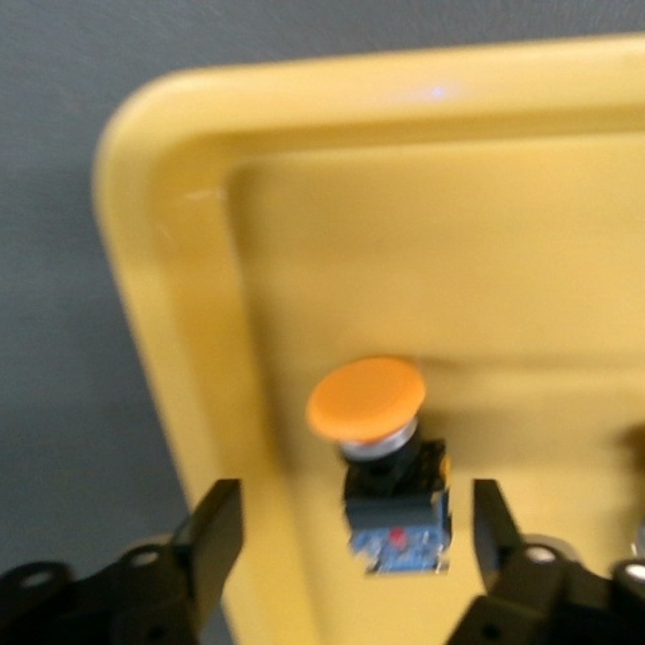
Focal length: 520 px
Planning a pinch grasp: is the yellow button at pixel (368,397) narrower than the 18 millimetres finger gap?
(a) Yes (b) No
(b) No
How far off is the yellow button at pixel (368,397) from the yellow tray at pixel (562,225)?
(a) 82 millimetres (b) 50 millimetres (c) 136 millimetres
(a) 82 millimetres
